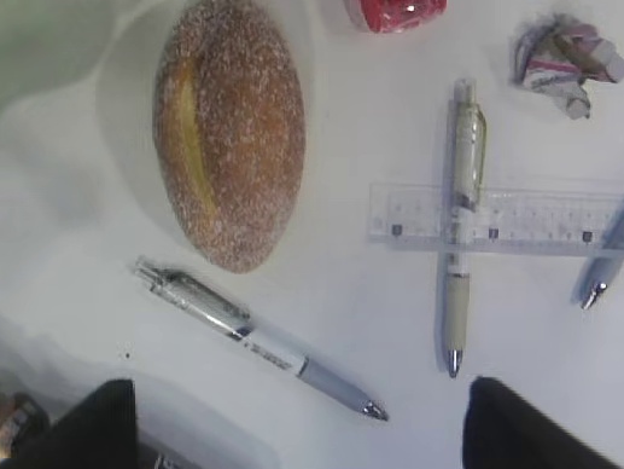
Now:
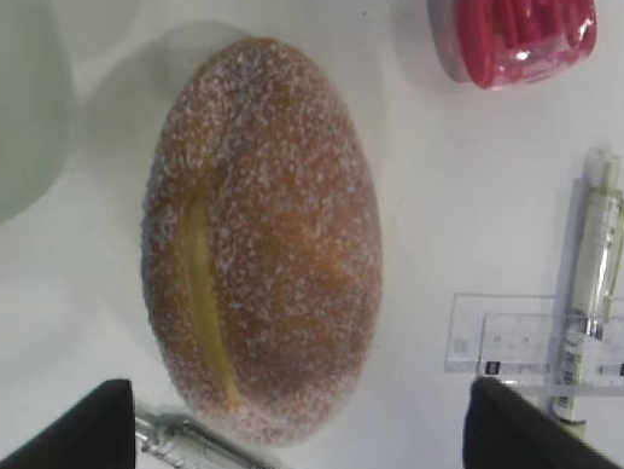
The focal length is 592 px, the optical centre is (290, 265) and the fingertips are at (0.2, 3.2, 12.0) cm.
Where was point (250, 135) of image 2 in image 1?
[218, 35]
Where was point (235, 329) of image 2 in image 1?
[211, 155]
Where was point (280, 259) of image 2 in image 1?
[237, 106]
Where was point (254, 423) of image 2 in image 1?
[226, 240]
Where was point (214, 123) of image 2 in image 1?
[197, 34]
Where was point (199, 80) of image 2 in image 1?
[188, 12]
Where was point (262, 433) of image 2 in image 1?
[232, 251]
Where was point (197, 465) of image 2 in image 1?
[189, 301]
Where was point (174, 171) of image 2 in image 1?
[173, 58]
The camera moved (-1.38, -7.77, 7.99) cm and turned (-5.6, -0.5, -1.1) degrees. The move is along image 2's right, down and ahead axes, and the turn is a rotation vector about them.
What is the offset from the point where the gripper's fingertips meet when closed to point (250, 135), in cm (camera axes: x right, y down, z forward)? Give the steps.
Same point in image 1: (218, 35)
Lens distortion: small
With the camera's turn undone = (218, 35) rotated by (5.6, 0.5, 1.1) degrees = (225, -36)
Parallax in y = -36 - 135 = -171 px
Pixels from centre = -36 - 265 = -301 px
Depth = (focal length * move down - pixels from centre * move ahead) / parallax = (592 * (-7.77) - (-301) * 7.99) / (-171) = (-4599.84 - (-2404.99)) / (-171) = -2194.85 / (-171) = 12.8 cm
Right of the camera = (x - centre x) * depth / focal length = (250 - 290) * 12.8 / 592 = -0.9 cm
Down from the camera = (y - centre y) * depth / focal length = (135 - 265) * 12.8 / 592 = -2.8 cm
From the fingertips = (right, down, depth) - fingertips = (-0.9, -2.8, 12.8) - (0.2, 3.2, 12.0) = (-1.1, -6.0, 0.8) cm
Between the fingers? no
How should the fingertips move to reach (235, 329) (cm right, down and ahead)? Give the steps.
Same point in image 1: (211, 155)
Lens distortion: small
With the camera's turn undone = (211, 155) rotated by (5.6, 0.5, 1.1) degrees = (217, 93)
Parallax in y = 93 - 329 = -236 px
Pixels from centre = 93 - 265 = -172 px
Depth = (focal length * move down - pixels from centre * move ahead) / parallax = (592 * (-7.77) - (-172) * 7.99) / (-236) = (-4599.84 - (-1374.28)) / (-236) = -3225.56 / (-236) = 13.7 cm
Right of the camera = (x - centre x) * depth / focal length = (235 - 290) * 13.7 / 592 = -1.3 cm
Down from the camera = (y - centre y) * depth / focal length = (329 - 265) * 13.7 / 592 = 1.5 cm
From the fingertips = (right, down, depth) - fingertips = (-1.3, 1.5, 13.7) - (0.2, 3.2, 12.0) = (-1.5, -1.7, 1.7) cm
Between the fingers? no
